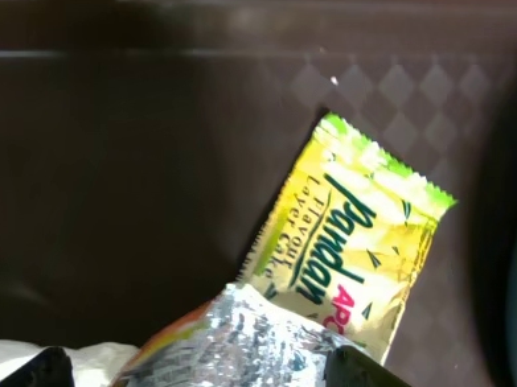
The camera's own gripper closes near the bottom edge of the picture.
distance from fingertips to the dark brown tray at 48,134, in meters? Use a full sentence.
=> The separation between the fingertips and the dark brown tray at 48,134 measures 0.083 m.
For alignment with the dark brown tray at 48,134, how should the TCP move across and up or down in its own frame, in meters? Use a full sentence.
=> Aligning the claw with the dark brown tray at 48,134 in the gripper frame takes 0.045 m to the left and 0.038 m up.
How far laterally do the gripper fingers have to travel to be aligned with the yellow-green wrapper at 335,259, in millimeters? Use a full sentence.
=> The side offset from the fingertips to the yellow-green wrapper at 335,259 works out to 48 mm to the right.
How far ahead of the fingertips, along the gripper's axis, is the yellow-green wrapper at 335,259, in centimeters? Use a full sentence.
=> The axial distance from the jaws to the yellow-green wrapper at 335,259 is 5.6 cm.
